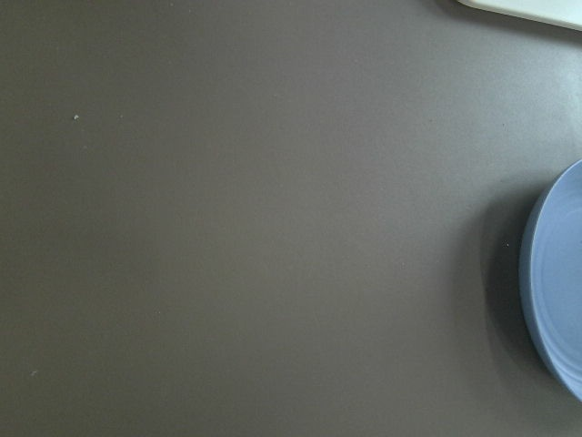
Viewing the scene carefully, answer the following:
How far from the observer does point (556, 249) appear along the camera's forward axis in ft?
1.201

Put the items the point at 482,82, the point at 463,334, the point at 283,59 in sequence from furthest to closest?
the point at 482,82 → the point at 463,334 → the point at 283,59

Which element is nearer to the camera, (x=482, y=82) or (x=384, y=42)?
(x=384, y=42)

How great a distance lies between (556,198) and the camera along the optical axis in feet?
1.173

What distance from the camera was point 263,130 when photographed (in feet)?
0.954

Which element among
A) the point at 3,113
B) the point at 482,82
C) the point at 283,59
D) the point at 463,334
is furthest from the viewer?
the point at 482,82

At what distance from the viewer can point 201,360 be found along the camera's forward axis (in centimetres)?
26.2

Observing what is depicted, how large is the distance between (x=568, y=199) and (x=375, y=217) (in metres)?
0.191

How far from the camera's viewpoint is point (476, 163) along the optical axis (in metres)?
0.351

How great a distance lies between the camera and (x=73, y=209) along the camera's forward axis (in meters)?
0.246

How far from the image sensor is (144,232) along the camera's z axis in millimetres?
258

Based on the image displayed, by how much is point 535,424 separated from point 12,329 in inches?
15.19

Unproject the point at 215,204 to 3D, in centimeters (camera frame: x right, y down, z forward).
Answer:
(-5.0, -1.1, 27.5)

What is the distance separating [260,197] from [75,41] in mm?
147

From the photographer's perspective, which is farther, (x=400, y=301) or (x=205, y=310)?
(x=400, y=301)

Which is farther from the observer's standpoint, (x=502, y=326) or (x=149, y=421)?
(x=502, y=326)

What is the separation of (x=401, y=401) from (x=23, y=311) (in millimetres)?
252

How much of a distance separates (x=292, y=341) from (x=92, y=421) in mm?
126

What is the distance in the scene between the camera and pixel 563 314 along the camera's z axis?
362mm

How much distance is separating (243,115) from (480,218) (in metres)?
0.209

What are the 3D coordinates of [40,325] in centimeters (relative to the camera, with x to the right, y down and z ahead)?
(-14.0, 5.8, 23.5)

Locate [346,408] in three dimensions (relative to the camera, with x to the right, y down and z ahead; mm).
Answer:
(38, 129, 291)

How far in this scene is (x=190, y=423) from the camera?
257 millimetres
